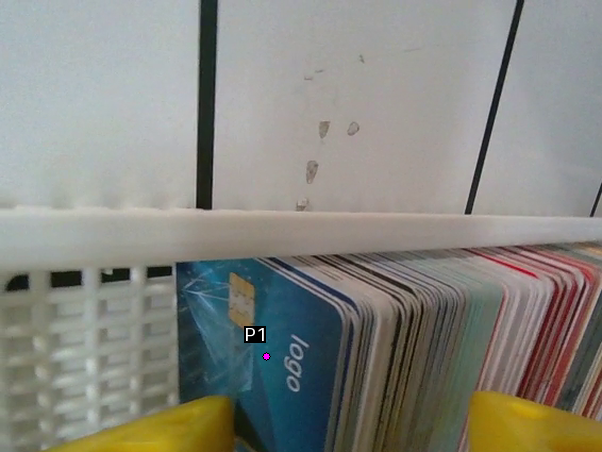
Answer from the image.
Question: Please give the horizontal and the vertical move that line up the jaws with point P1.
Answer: Left by 1.5 cm; up by 2.2 cm

